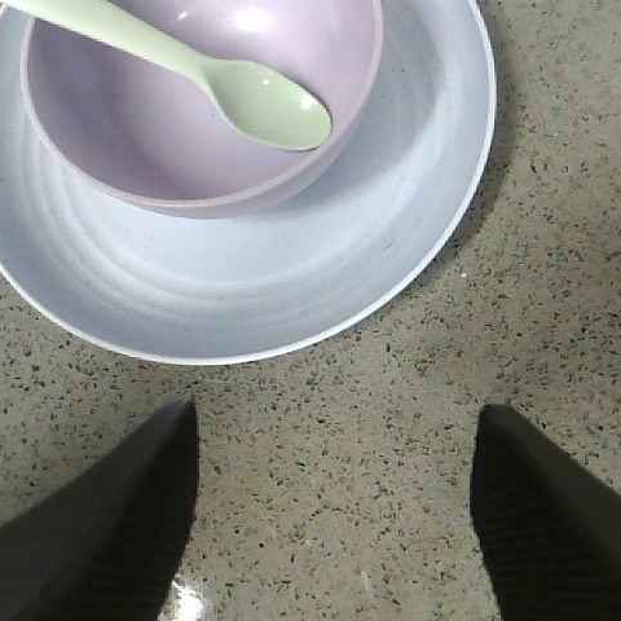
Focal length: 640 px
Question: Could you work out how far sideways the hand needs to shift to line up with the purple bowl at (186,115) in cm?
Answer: Roughly 6.6 centimetres left for the purple bowl at (186,115).

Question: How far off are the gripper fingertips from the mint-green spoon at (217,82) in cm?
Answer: It's 18.5 centimetres.

